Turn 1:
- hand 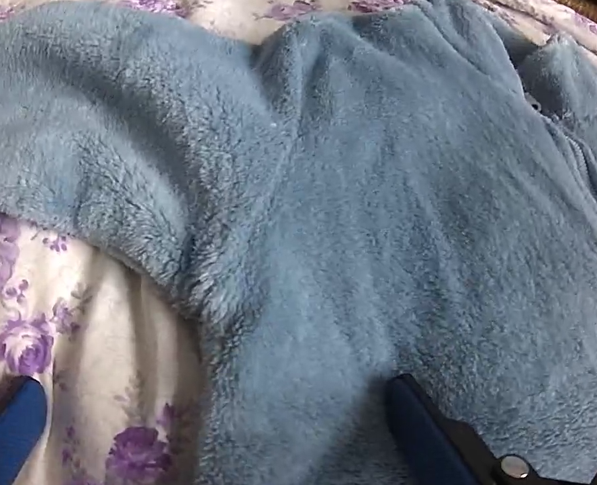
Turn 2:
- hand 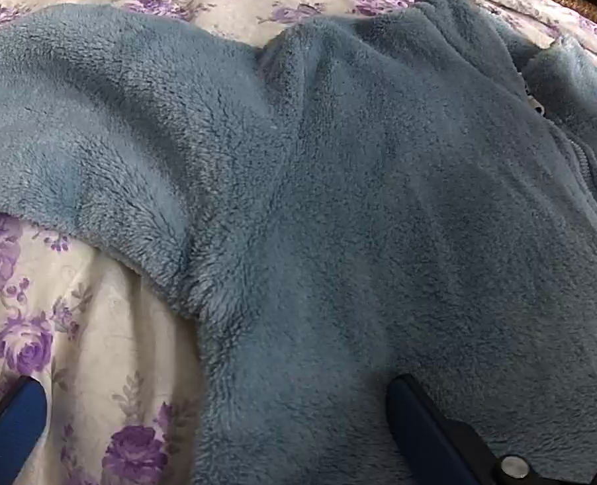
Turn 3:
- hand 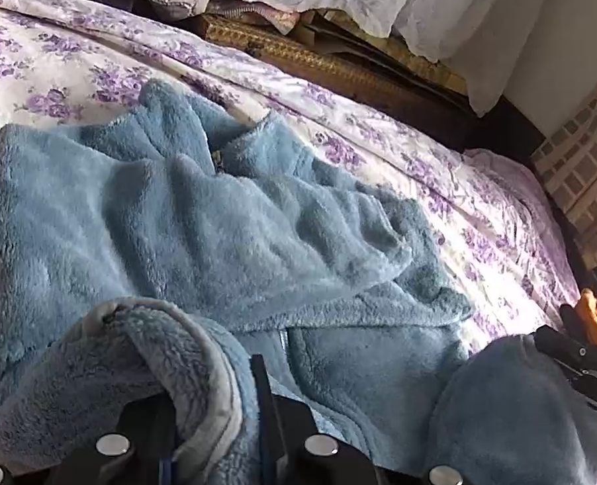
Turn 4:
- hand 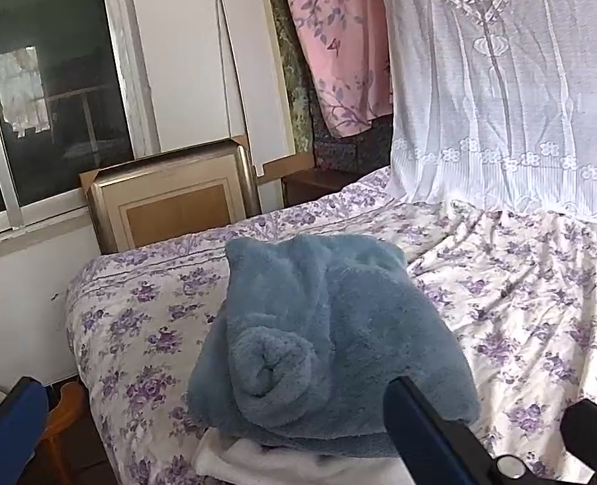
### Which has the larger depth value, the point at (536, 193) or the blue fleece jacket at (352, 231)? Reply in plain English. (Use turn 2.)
The point at (536, 193), it's more distant.

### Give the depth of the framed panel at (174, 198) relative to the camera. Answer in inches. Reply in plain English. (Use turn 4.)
Close to 56.4 inches.

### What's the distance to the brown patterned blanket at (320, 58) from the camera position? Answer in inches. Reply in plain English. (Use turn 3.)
Depth: 25.3 inches.

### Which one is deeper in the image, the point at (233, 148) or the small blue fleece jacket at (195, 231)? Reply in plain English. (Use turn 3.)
My answer is the point at (233, 148).

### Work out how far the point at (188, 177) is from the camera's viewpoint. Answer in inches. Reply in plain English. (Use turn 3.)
Roughly 9.2 inches.

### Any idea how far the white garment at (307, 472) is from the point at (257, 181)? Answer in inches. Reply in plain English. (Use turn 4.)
roughly 58.0 inches

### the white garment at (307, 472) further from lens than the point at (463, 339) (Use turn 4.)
Nope

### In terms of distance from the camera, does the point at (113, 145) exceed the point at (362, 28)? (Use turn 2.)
Nope

